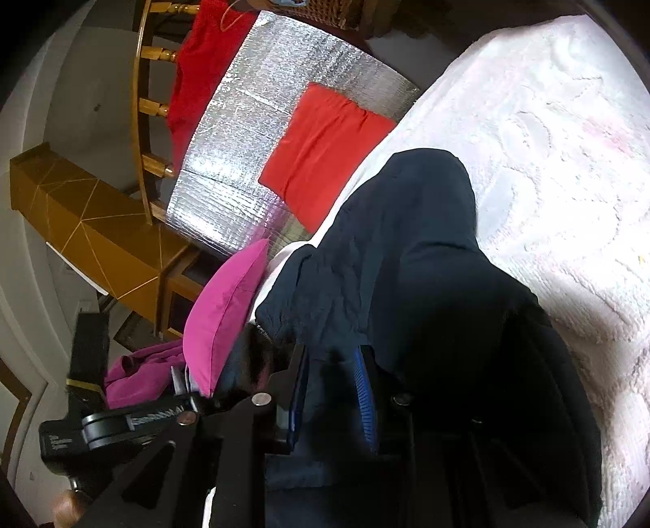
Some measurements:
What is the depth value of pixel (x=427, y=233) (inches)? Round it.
I'd say 5 inches.
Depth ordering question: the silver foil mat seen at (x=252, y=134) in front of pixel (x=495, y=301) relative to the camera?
No
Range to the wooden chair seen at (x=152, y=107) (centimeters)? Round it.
That's 59 centimeters.
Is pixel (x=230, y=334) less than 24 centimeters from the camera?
No
